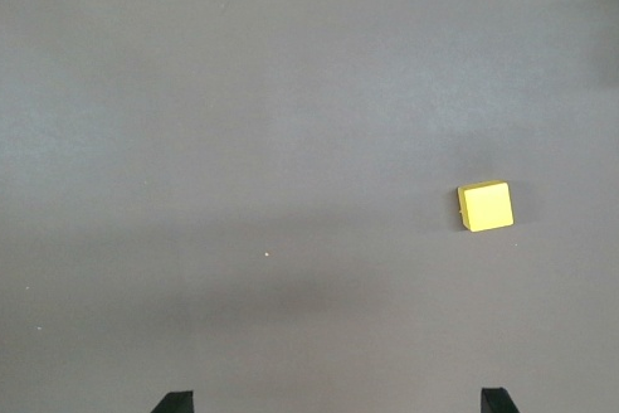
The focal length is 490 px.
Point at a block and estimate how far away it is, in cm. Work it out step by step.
Pixel: (486, 205)
Endpoints: (460, 210), (511, 201)
Size in the image = √((511 - 460)² + (210 - 201)²) = 52 px
Real size ≈ 5.7 cm
Distance = focal length · real size / size in the image = 490 · 5.7 / 52 = 53.7 cm
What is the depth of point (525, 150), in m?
0.58
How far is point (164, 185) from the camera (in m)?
0.59
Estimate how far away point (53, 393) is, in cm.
63.3
